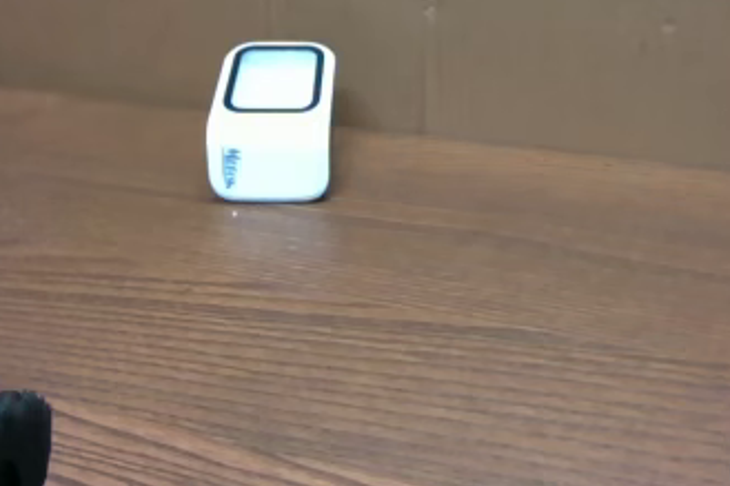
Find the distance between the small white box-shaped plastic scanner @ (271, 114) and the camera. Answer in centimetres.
52 cm

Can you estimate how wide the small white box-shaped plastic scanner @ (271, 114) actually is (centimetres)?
9 cm

